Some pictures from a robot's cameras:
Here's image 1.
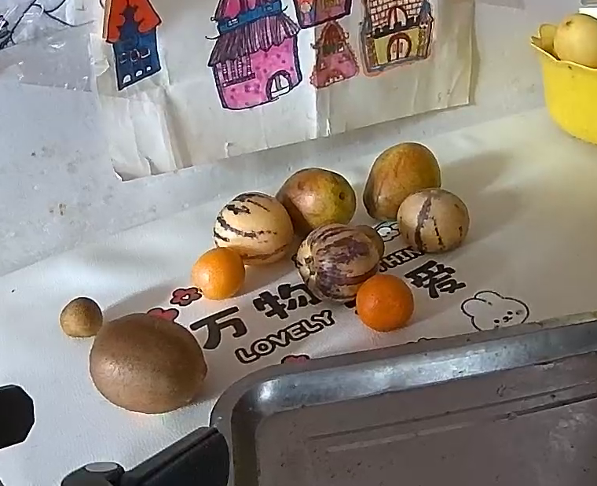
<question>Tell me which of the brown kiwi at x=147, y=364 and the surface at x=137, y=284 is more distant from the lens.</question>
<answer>the surface at x=137, y=284</answer>
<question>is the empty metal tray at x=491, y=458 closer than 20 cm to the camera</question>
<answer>no</answer>
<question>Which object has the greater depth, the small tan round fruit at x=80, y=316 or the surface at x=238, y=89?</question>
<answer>the surface at x=238, y=89</answer>
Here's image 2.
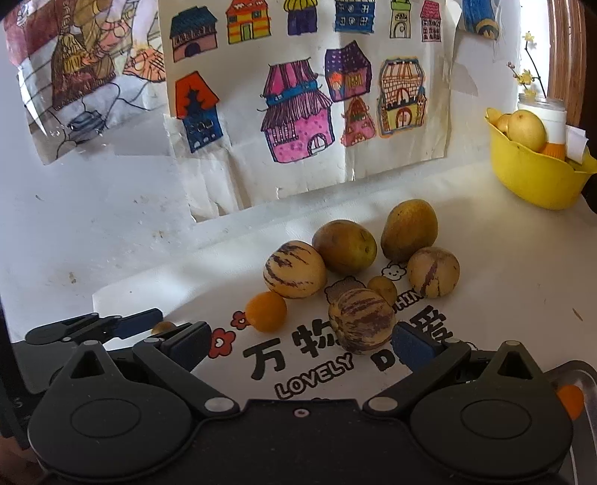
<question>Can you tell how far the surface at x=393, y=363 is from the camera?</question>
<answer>about 20.3 cm</answer>
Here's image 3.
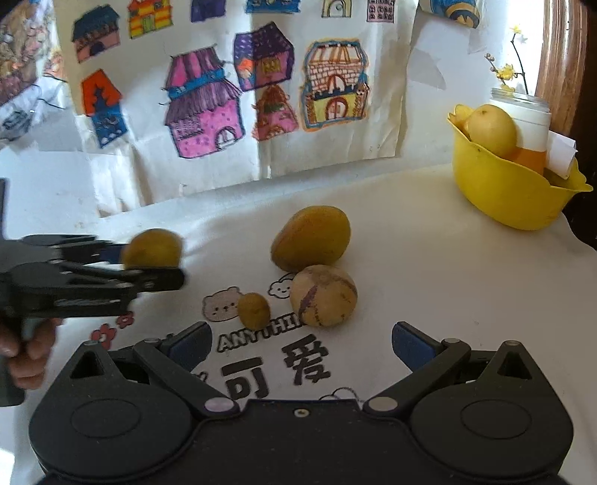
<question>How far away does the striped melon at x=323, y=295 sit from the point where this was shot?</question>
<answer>about 19.2 cm</answer>
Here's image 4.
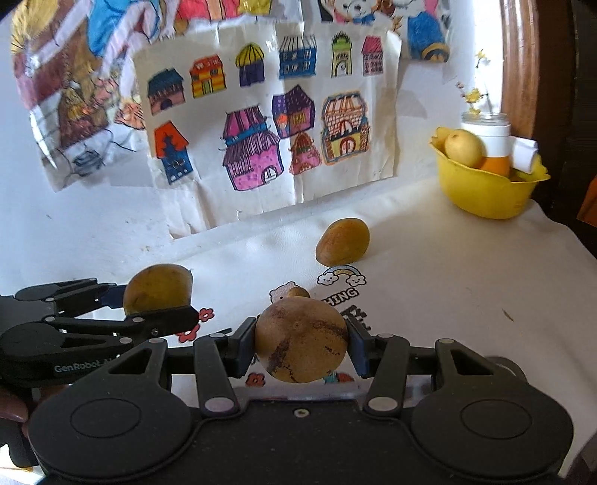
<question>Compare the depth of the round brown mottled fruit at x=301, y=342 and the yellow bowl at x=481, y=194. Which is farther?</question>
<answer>the yellow bowl</answer>
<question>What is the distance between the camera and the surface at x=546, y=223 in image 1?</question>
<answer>about 43.0 cm</answer>
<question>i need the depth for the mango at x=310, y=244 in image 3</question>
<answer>about 22.2 cm</answer>
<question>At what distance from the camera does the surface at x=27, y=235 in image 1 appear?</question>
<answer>about 45.7 cm</answer>
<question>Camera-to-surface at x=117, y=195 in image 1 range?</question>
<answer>about 48.3 cm</answer>
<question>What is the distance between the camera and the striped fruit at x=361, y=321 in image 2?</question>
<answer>about 18.5 cm</answer>
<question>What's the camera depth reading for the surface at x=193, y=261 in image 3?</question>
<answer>about 26.7 cm</answer>
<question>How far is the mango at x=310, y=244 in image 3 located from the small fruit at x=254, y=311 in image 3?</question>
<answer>about 6.9 cm</answer>
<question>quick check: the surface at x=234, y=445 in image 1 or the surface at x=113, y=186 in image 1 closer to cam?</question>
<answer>the surface at x=234, y=445 in image 1</answer>
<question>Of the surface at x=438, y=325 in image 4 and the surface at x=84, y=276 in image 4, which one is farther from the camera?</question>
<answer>the surface at x=84, y=276 in image 4</answer>
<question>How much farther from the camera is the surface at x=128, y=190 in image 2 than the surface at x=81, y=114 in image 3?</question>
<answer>7.2 cm</answer>
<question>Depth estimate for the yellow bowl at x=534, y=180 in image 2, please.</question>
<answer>about 26.8 cm</answer>
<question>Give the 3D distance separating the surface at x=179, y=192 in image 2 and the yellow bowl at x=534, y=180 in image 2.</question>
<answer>about 45.0 cm</answer>
